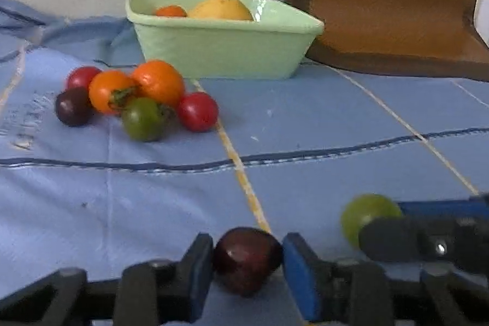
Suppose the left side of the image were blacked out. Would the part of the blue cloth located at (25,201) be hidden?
yes
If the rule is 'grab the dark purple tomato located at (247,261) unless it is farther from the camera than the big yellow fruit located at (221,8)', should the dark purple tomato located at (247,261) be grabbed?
yes
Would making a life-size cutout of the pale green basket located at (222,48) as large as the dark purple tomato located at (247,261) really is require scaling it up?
no
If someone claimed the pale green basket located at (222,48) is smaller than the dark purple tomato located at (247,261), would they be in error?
yes
